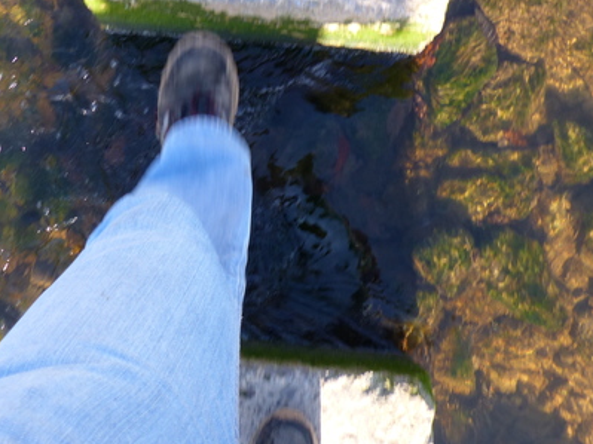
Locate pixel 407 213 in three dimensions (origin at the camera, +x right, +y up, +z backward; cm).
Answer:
(38, 3, -213)

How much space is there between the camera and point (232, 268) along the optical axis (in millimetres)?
1441

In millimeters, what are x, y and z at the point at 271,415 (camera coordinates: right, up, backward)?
(-82, -605, -1899)

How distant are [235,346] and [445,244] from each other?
108 cm

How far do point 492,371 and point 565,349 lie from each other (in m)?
0.27

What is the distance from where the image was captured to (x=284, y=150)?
207cm

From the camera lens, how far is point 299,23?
1855 mm

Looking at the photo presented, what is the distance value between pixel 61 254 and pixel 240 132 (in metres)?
0.74

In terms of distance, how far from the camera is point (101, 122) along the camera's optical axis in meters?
1.99

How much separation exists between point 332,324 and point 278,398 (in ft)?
1.05

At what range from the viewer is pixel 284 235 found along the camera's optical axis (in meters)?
2.06

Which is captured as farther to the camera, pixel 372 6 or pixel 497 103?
pixel 497 103

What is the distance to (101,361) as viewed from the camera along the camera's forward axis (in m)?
1.03

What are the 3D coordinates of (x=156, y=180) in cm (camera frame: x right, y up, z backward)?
(-36, 11, -151)

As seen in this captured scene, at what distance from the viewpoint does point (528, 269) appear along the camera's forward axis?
85.8 inches

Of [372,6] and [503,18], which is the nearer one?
[372,6]

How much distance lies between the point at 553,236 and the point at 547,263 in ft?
0.32

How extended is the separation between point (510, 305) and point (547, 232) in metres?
0.29

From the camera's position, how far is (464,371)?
2162 mm

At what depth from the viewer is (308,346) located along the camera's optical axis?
2037mm
